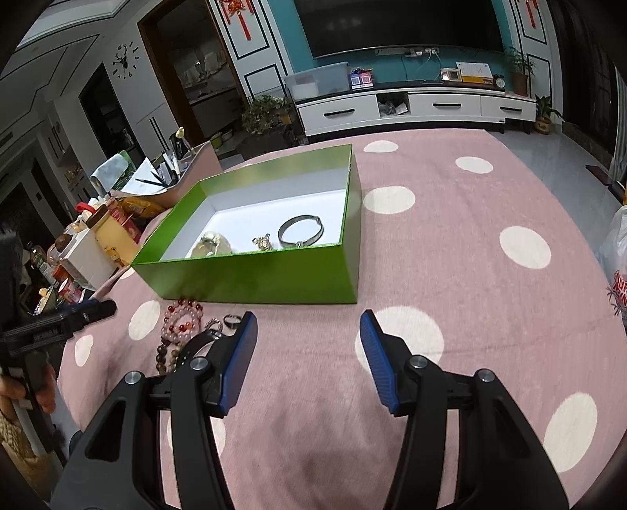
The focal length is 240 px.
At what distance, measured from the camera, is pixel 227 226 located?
0.378 m

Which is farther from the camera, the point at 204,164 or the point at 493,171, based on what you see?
the point at 204,164

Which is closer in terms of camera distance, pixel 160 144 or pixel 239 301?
pixel 239 301

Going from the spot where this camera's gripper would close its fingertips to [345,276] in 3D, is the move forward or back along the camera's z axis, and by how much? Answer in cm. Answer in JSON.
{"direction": "forward", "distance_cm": 5.8}

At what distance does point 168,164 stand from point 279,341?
0.519 meters

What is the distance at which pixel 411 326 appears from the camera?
0.592 feet

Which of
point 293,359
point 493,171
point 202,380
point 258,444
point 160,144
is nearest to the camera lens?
point 202,380

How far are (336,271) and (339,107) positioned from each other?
1745 millimetres

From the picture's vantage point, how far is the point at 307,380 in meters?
0.174

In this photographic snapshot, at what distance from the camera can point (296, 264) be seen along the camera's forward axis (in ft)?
0.611

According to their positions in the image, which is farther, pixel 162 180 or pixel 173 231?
pixel 162 180

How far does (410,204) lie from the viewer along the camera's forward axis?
0.291 metres

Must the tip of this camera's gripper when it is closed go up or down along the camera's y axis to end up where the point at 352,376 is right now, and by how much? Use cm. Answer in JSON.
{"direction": "down", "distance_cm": 5.6}

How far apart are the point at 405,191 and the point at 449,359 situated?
0.237 m

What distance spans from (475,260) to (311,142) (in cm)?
186.2

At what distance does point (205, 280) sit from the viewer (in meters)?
0.229

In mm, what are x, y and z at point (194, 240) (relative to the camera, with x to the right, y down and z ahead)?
(-194, -24, 372)

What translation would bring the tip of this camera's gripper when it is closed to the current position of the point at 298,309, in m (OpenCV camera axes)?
(-0.013, 0.016, 0.098)

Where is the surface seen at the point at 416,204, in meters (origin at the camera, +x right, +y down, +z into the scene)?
(0.137, -0.064, 0.286)

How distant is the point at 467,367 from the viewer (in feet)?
0.457

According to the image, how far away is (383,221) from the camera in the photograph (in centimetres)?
28.3

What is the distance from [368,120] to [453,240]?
1.680 m

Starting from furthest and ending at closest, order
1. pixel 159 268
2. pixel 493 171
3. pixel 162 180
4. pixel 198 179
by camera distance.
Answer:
pixel 198 179 → pixel 162 180 → pixel 493 171 → pixel 159 268

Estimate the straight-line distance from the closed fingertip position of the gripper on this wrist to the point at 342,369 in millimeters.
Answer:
73

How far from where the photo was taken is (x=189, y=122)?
2.203 m

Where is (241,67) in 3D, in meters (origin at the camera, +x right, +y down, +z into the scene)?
(-0.611, -1.661, 1.602)

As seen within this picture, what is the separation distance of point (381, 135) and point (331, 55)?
1.615m
